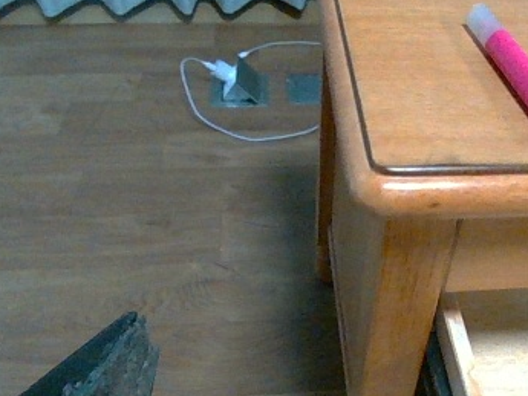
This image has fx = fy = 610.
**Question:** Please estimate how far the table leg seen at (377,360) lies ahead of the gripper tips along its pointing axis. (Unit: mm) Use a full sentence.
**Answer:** Projected onto the approach axis, the distance from the fingertips to the table leg seen at (377,360) comes to 206 mm.

